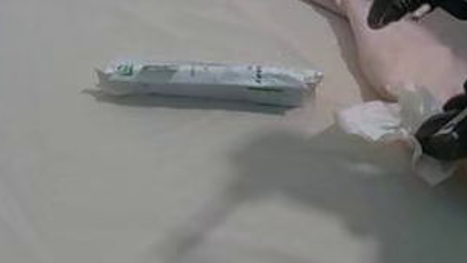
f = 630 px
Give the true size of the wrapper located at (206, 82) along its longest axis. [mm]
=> 141 millimeters
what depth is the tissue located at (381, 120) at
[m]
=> 0.385 meters
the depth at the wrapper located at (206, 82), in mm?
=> 407 millimeters
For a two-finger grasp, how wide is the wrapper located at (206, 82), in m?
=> 0.024 meters
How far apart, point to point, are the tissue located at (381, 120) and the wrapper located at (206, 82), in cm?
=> 11.4 centimeters
